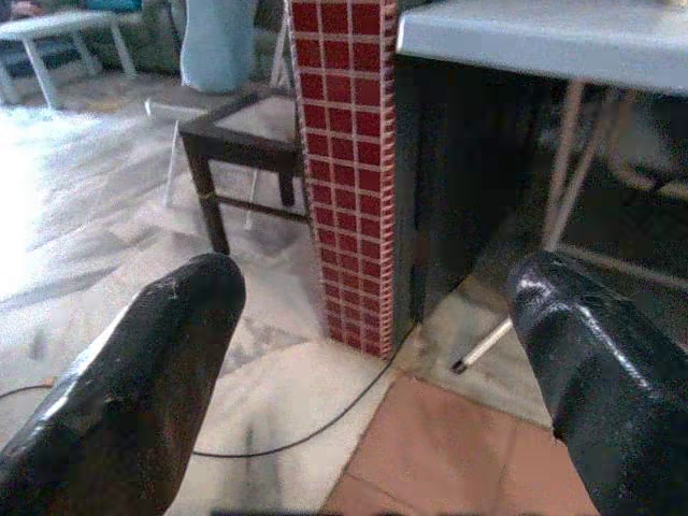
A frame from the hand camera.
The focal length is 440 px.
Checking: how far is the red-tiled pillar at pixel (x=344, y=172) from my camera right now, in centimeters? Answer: 73 cm
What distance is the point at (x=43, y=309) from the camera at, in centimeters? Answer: 114 cm
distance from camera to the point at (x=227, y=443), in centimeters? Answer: 85 cm
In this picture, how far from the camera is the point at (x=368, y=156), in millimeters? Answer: 691 mm
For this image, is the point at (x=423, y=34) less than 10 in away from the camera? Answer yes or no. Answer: no
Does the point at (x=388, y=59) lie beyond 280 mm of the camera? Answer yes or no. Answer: yes
